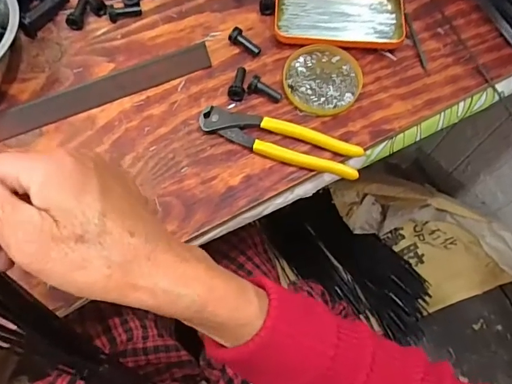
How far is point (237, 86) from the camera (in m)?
0.455
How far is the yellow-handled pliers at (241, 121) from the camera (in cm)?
43.9
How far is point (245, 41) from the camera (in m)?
0.477
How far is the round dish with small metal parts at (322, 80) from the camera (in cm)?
47.1
